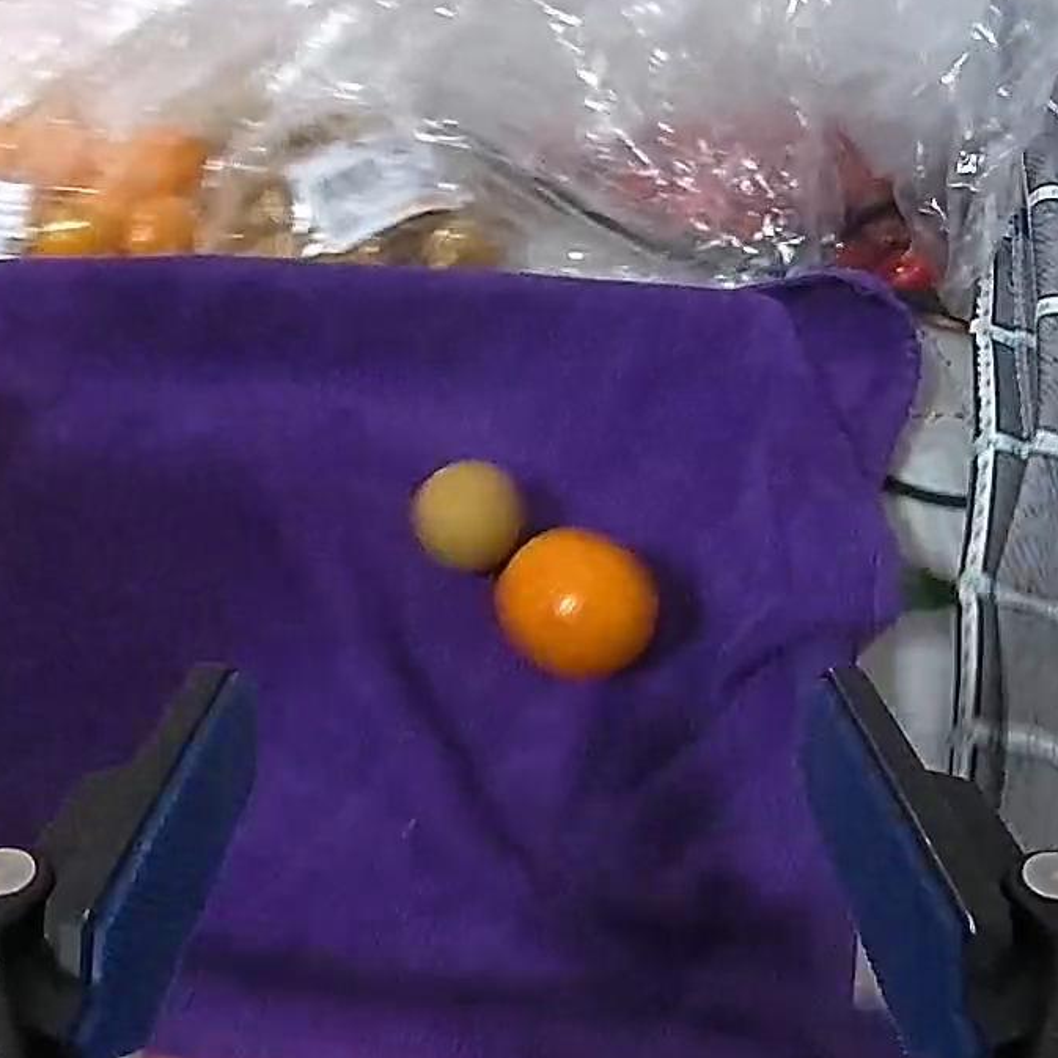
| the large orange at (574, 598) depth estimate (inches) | 8.2 |
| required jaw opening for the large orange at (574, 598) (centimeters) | 3.6 |
